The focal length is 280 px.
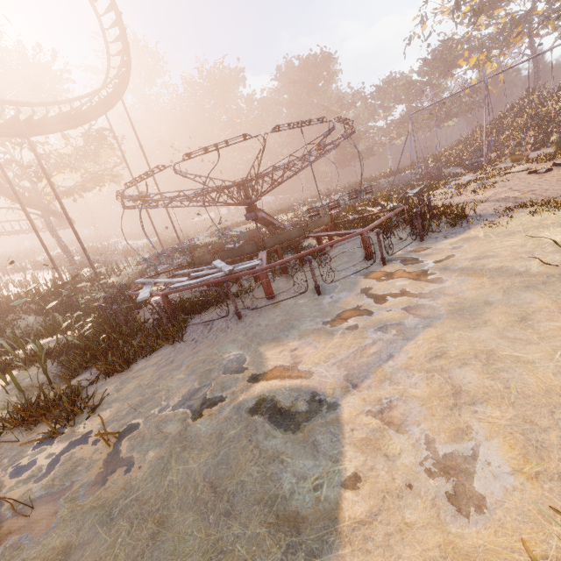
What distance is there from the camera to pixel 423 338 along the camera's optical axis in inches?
150

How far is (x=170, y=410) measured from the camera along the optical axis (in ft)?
13.5

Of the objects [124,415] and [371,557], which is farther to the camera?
[124,415]

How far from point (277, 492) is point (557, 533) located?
1885 mm

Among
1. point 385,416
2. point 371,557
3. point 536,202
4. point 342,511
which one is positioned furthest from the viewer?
point 536,202

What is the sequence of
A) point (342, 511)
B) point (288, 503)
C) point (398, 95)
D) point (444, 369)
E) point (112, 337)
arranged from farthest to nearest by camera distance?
point (398, 95) → point (112, 337) → point (444, 369) → point (288, 503) → point (342, 511)

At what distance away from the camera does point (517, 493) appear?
190 cm

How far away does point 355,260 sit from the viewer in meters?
8.49

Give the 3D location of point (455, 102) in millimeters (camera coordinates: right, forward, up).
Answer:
(31912, 51188, 32392)

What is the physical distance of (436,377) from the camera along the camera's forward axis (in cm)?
310

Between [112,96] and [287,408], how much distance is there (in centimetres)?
2349

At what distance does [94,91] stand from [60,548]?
21854mm

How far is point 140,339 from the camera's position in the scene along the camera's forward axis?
6.98 m

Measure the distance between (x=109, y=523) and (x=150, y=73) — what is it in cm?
7842

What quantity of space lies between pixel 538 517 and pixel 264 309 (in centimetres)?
555

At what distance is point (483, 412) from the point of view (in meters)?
2.53

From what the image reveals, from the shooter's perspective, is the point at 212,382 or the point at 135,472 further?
the point at 212,382

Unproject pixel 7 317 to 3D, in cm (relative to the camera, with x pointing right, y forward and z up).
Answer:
(-1411, 1450, -193)

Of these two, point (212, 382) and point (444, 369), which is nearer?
point (444, 369)

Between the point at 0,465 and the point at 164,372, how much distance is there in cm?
244

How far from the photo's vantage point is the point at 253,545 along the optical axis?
212 centimetres

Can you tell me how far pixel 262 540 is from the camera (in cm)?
213

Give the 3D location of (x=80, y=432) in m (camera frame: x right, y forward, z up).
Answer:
(-3.05, 4.28, -2.32)
